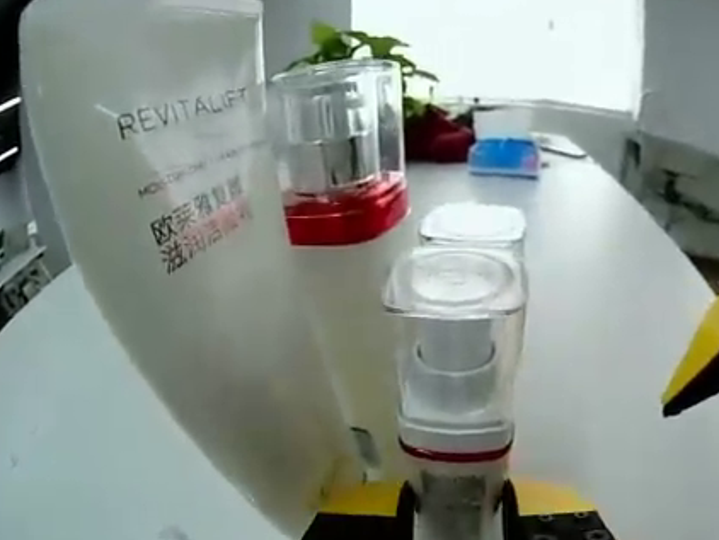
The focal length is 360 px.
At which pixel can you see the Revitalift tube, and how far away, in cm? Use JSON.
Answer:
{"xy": [189, 232], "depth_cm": 5.4}

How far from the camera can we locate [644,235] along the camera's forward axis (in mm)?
350

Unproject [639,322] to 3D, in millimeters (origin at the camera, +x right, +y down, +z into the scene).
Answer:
(211, 34, 212)

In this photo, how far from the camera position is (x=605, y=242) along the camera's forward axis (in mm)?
341

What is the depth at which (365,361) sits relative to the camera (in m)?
0.112

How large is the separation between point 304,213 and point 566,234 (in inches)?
14.62

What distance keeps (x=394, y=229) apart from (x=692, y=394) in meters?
0.113

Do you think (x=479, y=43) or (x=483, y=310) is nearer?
(x=483, y=310)

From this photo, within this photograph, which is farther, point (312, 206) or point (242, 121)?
point (312, 206)

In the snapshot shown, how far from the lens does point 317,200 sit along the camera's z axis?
9.7 centimetres

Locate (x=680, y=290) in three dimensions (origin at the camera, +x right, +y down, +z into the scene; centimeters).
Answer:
(29.4, 0.7, 23.8)

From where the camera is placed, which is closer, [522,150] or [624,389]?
[624,389]

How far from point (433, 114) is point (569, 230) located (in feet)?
1.785

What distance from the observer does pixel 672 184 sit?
142.5 cm

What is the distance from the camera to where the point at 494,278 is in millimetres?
70

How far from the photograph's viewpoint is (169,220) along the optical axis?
50 millimetres

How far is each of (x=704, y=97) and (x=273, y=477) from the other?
247.1 cm

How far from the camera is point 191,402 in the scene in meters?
0.059
